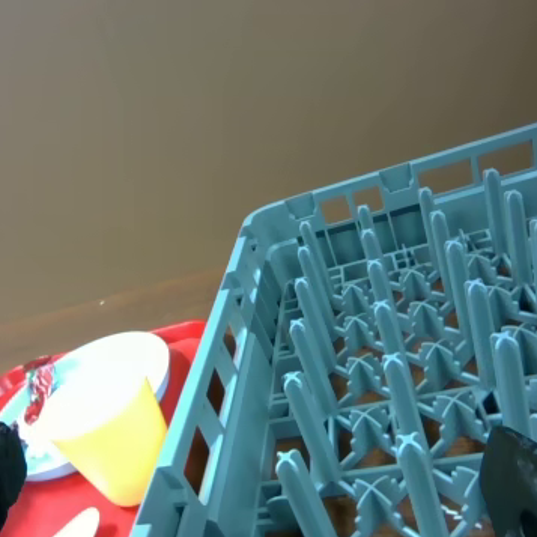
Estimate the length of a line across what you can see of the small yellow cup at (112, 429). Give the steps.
Real size: about 6.7 cm
Edge pixels: (77, 468), (151, 389)
Apparent size = sqrt((151 - 77)^2 + (468 - 389)^2) = 108 px
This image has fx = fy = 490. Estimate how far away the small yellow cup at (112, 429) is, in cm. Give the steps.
Distance = focal length * real size / apparent size = 490 * 6.7 / 108 = 30.4 cm
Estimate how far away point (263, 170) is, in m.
0.604
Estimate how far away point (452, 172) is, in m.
0.465
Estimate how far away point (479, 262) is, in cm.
40.7
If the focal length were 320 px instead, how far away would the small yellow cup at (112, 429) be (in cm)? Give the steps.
Distance = focal length * real size / apparent size = 320 * 6.7 / 108 = 19.9 cm
